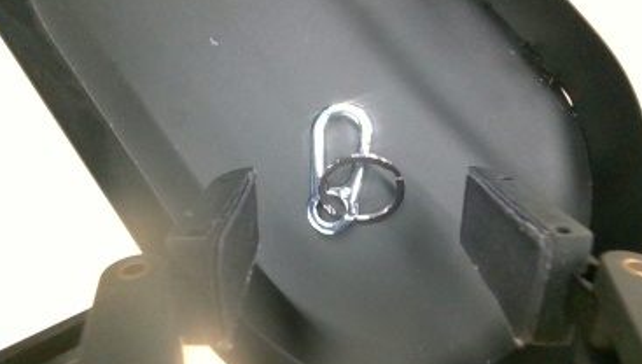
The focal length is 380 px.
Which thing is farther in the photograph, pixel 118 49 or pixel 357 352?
pixel 118 49

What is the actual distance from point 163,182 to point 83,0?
91mm

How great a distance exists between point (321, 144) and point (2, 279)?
144 millimetres

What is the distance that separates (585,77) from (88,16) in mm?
199

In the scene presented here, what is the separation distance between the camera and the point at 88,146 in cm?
13.7

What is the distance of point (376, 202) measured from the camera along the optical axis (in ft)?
0.473

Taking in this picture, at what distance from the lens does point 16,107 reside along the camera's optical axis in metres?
0.172

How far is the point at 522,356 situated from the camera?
0.129 metres

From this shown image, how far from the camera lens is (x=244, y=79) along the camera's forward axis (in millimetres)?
154

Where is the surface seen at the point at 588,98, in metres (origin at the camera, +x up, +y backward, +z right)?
(0.029, -0.127, 0.092)

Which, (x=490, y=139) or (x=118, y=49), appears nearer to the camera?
(x=490, y=139)

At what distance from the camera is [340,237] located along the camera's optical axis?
145mm

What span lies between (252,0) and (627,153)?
5.77 inches

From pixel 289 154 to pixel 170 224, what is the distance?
54 millimetres

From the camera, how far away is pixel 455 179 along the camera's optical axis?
0.464 ft

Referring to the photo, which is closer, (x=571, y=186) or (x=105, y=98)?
(x=571, y=186)

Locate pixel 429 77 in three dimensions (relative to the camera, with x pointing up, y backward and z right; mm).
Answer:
(40, -145, 42)

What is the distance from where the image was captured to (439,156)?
0.143 metres

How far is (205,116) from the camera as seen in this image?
15.5 centimetres

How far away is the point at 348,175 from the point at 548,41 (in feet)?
0.282

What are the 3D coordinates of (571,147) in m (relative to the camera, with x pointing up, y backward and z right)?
(0.012, -0.136, 0.091)
